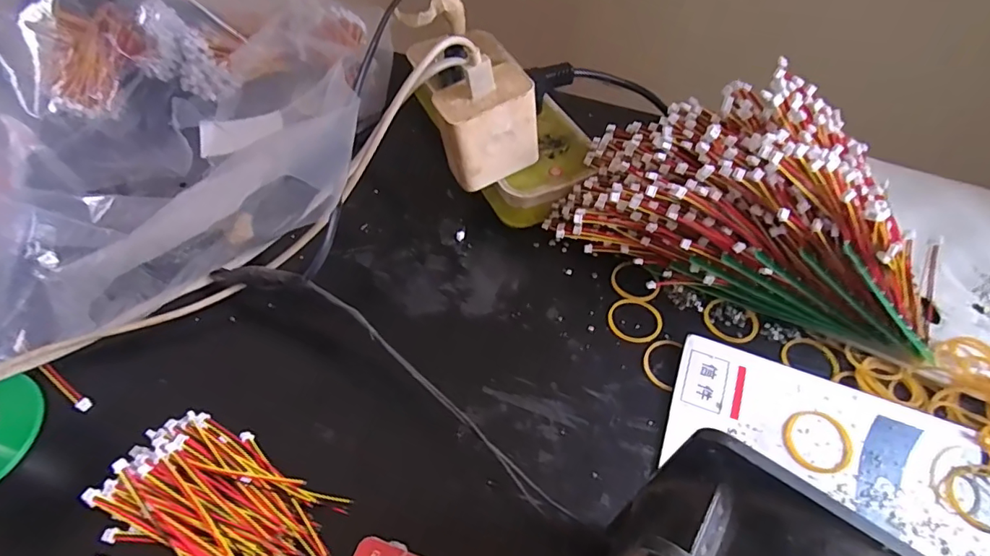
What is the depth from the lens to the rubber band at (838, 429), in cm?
25.3
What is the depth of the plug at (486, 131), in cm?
30.0
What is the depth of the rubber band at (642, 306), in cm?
29.6
